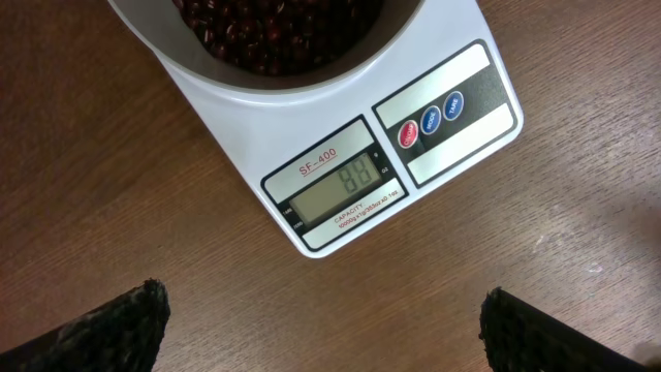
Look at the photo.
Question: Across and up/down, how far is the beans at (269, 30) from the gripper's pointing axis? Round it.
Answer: Left: 3 cm, up: 7 cm

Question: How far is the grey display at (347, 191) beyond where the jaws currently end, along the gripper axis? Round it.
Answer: 10 cm

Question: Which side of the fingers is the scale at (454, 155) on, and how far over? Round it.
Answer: Right: 7 cm

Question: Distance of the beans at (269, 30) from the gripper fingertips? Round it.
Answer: 12 cm

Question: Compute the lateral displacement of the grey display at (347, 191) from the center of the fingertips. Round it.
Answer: Right: 1 cm

